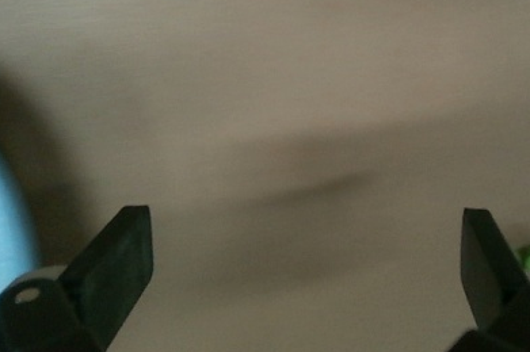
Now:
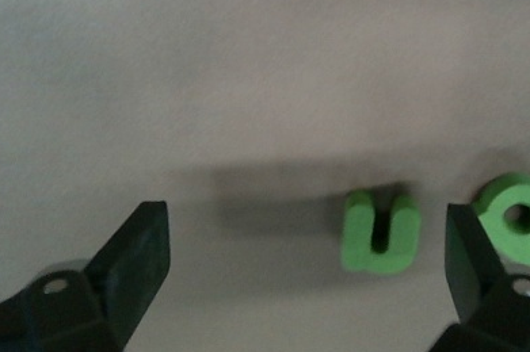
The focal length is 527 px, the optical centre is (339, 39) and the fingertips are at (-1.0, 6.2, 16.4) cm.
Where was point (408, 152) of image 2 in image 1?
[517, 200]
